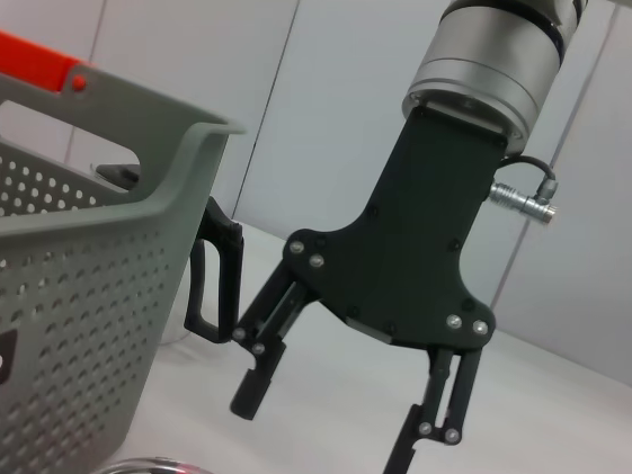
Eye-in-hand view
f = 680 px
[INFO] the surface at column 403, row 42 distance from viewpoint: 0.91 m
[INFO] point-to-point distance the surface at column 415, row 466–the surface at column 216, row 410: 0.14 m
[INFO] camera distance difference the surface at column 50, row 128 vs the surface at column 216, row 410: 0.14 m
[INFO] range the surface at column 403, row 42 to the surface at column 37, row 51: 0.59 m
